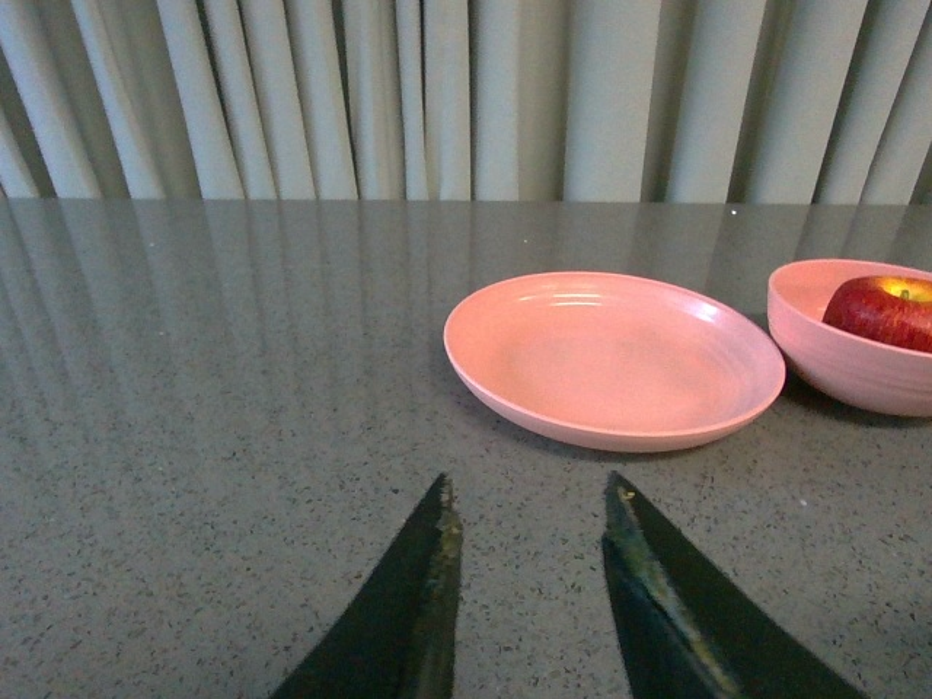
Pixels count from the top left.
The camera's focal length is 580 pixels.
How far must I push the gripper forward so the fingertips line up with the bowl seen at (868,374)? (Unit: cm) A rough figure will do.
approximately 17cm
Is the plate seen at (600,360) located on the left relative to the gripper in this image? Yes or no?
no
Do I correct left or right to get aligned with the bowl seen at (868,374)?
right
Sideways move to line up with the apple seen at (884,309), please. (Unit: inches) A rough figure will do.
right: 9in
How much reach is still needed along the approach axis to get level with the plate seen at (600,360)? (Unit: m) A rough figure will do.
approximately 0.24m
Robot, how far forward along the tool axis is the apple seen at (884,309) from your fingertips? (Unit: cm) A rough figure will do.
approximately 20cm
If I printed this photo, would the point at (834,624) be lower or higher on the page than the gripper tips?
lower
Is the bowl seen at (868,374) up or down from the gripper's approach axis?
down
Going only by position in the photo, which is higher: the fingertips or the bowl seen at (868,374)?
the bowl seen at (868,374)
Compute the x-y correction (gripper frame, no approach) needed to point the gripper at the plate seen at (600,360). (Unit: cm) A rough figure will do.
right: 8cm, down: 12cm
